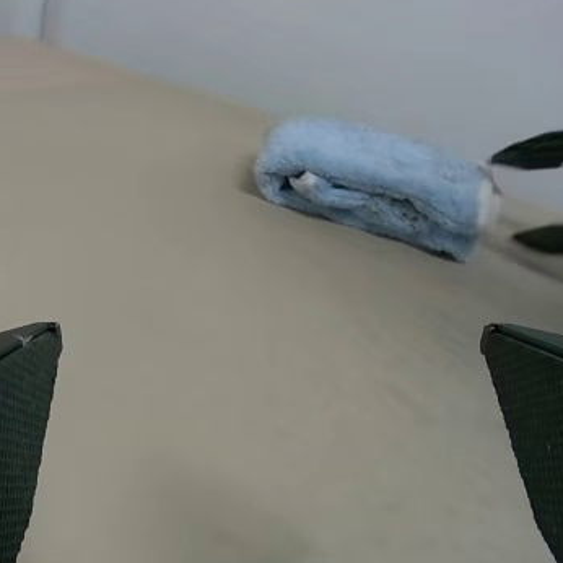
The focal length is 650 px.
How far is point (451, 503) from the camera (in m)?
0.194
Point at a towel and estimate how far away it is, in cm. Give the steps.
Location: (376, 183)
Endpoints: (263, 146), (492, 218)
Size in the image = sqrt((492 - 263)^2 + (218 - 146)^2) = 240 px
True size: about 15.1 cm
Distance = focal length * true size / size in the image = 650 * 15.1 / 240 = 40.9 cm
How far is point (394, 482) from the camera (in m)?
0.196
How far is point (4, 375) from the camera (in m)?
0.080
